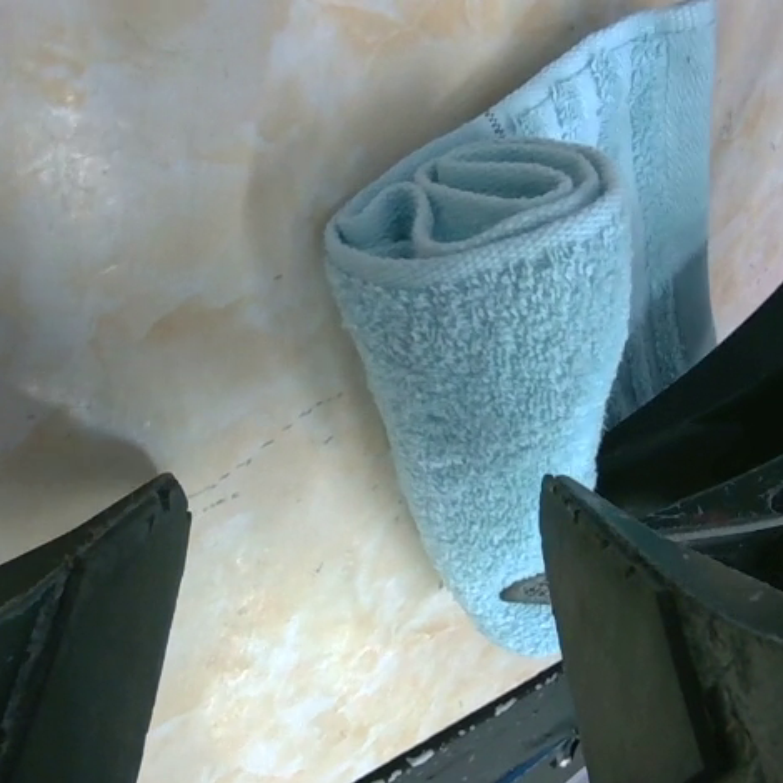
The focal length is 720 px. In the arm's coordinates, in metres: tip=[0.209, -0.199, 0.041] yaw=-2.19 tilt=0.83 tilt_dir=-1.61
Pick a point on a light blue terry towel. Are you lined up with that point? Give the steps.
Light blue terry towel: at (518, 249)
Where the gripper would land if lowered vertically: (269, 437)
Offset right in the image ≈ 0.021 m
Offset up in the image ≈ 0.051 m
Image right, in the arm's axes = (cos(yaw), sin(yaw)) = (cos(-2.19), sin(-2.19)) = (-0.580, -0.814)
Image up, in the arm's axes = (-sin(yaw), cos(yaw)) = (0.814, -0.580)
Move = offset right * image right + offset up * image up = 0.021 * (-0.580, -0.814) + 0.051 * (0.814, -0.580) = (0.029, -0.047) m
Goal = tip + move = (0.209, -0.199) + (0.029, -0.047) = (0.238, -0.246) m
Distance to move = sqrt(0.029^2 + (-0.047)^2) = 0.055 m
Lined up (within 0.02 m)? 0.055 >= 0.02, so no
